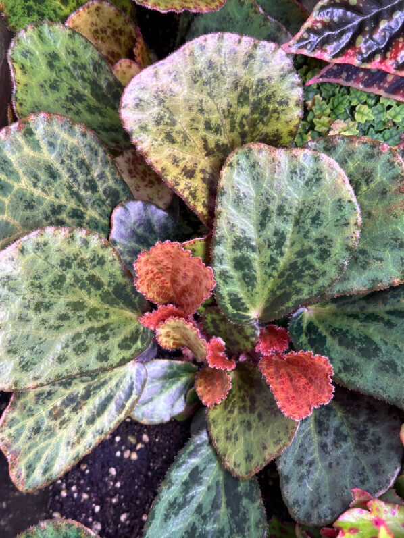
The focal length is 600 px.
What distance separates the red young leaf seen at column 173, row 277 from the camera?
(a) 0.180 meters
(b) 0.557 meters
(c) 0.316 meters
c

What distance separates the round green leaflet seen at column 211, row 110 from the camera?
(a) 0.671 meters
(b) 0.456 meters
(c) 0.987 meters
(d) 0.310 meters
d

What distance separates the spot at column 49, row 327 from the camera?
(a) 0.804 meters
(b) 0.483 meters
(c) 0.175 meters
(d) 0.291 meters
d

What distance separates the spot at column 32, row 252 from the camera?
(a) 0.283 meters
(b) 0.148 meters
a

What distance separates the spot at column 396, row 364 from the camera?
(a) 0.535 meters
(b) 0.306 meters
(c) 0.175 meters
b

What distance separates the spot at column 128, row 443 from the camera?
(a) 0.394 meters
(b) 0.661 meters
a

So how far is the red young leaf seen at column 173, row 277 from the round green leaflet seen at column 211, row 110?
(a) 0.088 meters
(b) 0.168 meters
a

